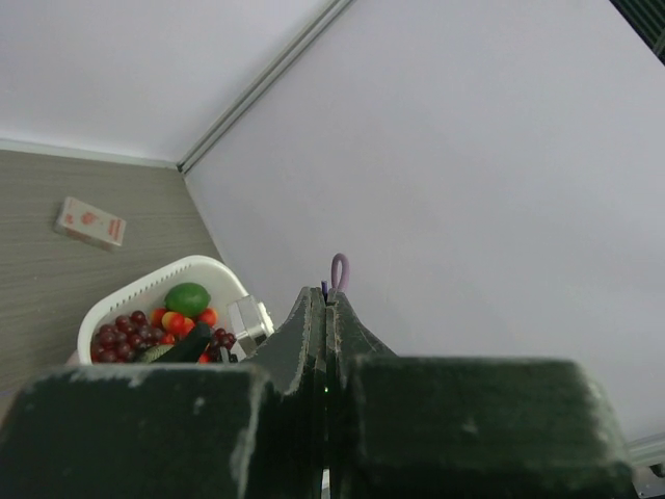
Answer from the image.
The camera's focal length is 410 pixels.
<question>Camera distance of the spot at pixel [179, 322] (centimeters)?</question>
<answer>73.0</answer>
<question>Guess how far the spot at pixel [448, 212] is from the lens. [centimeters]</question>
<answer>79.2</answer>
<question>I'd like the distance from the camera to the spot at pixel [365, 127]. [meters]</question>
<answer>0.866</answer>
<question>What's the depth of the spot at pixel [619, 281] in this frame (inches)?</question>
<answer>26.0</answer>
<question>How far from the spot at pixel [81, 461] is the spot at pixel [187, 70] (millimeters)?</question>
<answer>942</answer>
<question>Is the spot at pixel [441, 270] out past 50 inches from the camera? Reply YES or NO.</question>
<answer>NO.</answer>
